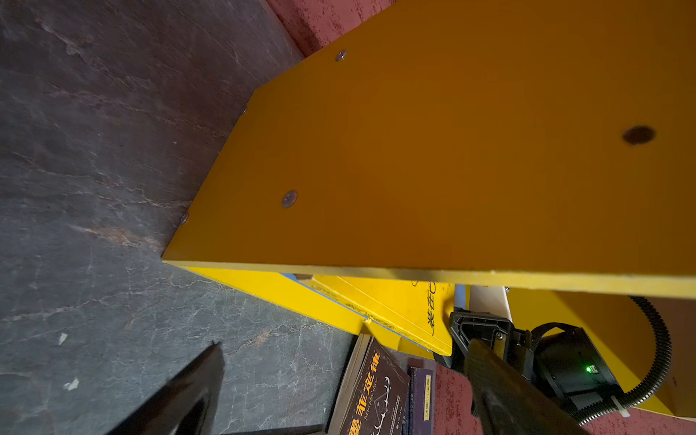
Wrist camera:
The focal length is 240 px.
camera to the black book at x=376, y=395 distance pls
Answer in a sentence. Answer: The distance between the lens and the black book at x=376, y=395 is 42.2 cm.
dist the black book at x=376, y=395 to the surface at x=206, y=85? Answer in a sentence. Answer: The Euclidean distance from the black book at x=376, y=395 to the surface at x=206, y=85 measures 48.9 cm.
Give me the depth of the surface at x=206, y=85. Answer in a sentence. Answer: The distance between the lens and the surface at x=206, y=85 is 24.4 cm.
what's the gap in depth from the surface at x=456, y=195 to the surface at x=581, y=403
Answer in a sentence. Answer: The surface at x=581, y=403 sits deeper in the scene than the surface at x=456, y=195, by 19.1 cm.
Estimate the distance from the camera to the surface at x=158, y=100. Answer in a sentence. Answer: In this image, the depth of the surface at x=158, y=100 is roughly 20.9 cm.
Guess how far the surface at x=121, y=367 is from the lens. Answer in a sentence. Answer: Measured from the camera, the surface at x=121, y=367 is 17.8 cm away.
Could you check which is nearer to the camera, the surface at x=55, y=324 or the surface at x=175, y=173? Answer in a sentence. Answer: Out of the surface at x=55, y=324 and the surface at x=175, y=173, closest to the camera is the surface at x=55, y=324.
